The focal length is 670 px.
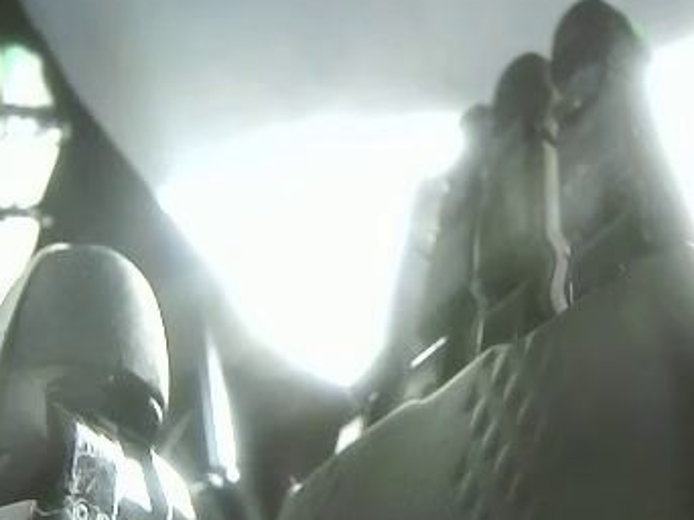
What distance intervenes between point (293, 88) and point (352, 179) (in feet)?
0.217

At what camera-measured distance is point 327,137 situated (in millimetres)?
421

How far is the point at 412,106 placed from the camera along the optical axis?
37.2cm

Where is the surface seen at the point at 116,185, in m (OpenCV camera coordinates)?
(-0.190, -0.061, 0.581)

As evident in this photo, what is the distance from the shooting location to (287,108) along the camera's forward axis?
425 mm

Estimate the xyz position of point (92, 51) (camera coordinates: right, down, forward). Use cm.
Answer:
(-17.8, -14.6, 49.6)

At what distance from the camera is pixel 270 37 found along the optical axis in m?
0.400

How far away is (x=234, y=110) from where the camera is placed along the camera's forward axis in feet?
1.481

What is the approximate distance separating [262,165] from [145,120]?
0.338 feet

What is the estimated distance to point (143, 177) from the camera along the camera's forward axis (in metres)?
0.556

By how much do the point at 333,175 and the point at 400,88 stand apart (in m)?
0.089

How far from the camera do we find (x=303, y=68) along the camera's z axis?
39.9 cm

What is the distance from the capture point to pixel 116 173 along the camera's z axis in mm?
569

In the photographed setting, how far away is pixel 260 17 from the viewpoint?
395 millimetres

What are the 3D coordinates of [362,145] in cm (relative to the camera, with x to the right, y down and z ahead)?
(1.0, -7.0, 41.0)
